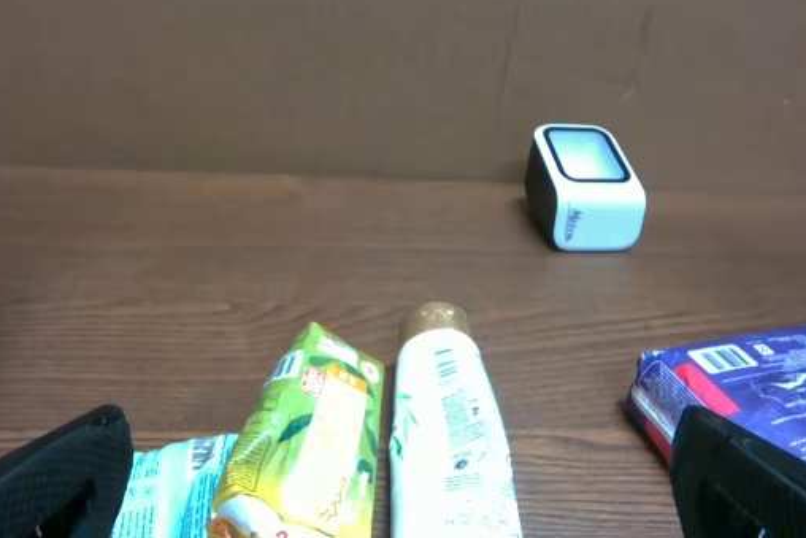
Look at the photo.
If the green packet at (297, 489) were shoved sideways into the white tube, which side of the green packet at (297, 489) would take the hit, left or right, as the camera sees it? right
From the camera's view, does putting your hand on the right side of the white tube and pushing move the white tube toward the green packet at (297, 489)? yes
